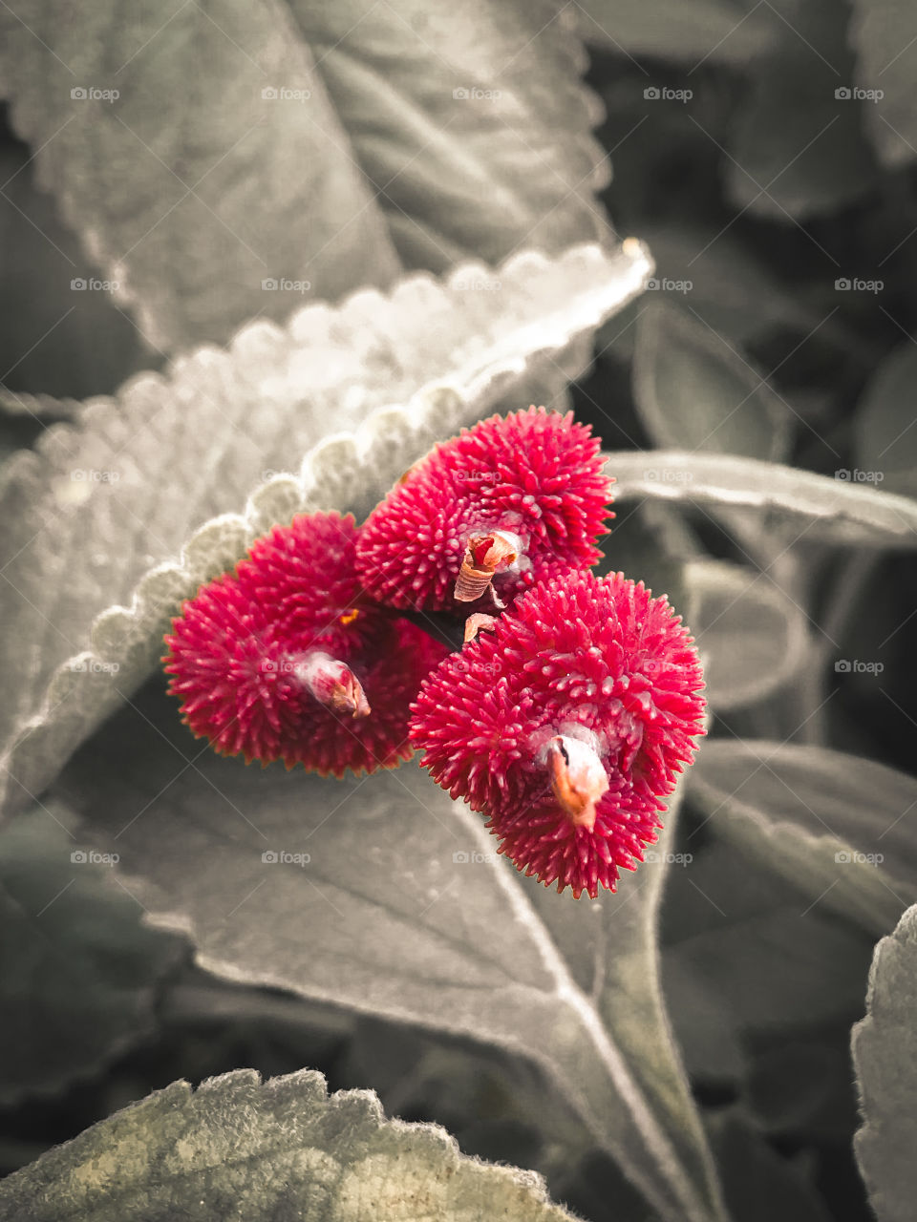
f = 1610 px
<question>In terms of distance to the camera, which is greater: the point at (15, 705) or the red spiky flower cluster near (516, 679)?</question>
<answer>point at (15, 705)</answer>
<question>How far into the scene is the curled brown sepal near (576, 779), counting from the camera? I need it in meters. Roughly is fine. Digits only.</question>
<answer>0.10</answer>
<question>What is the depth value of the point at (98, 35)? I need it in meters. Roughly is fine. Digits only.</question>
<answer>0.16</answer>
